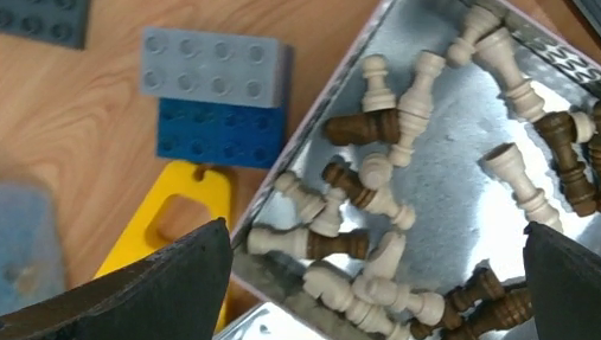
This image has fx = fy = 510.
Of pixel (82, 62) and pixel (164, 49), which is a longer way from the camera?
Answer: pixel (82, 62)
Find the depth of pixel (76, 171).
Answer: approximately 309 mm
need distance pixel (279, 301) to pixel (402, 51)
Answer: approximately 140 mm
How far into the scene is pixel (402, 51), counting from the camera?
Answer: approximately 261 mm
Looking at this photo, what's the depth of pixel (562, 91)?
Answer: approximately 247 mm
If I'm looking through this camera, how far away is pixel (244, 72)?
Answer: approximately 242 mm
